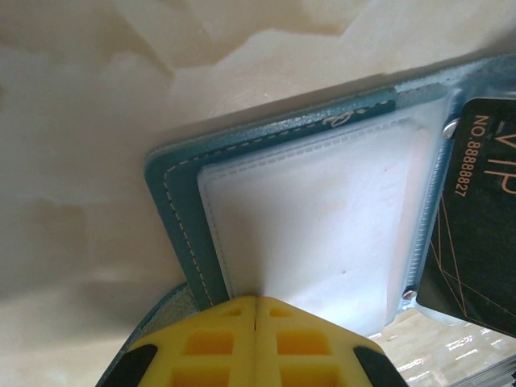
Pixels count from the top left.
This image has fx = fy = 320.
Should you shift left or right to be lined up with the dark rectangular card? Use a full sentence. The side of the gripper that the dark rectangular card is on is the right.
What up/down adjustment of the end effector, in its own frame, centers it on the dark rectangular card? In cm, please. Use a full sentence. Viewed through the wrist-mounted camera, the dark rectangular card is displaced vertically from the gripper's boresight by 2.8 centimetres up.
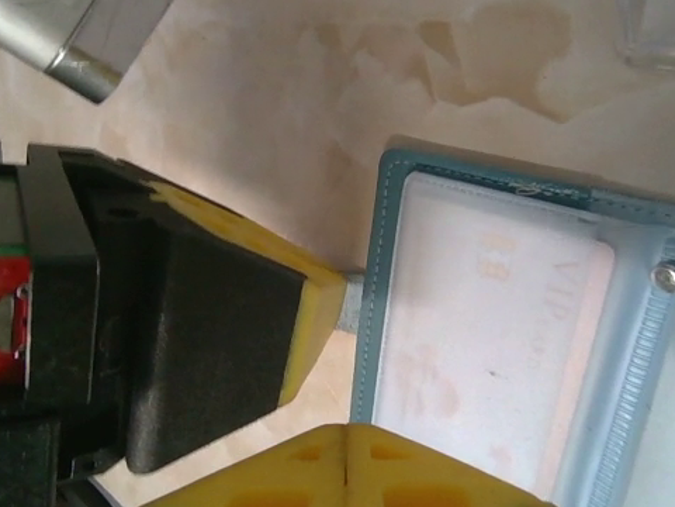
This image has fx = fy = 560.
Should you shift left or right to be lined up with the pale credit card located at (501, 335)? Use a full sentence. The side of the gripper that the pale credit card located at (501, 335) is on is the right.
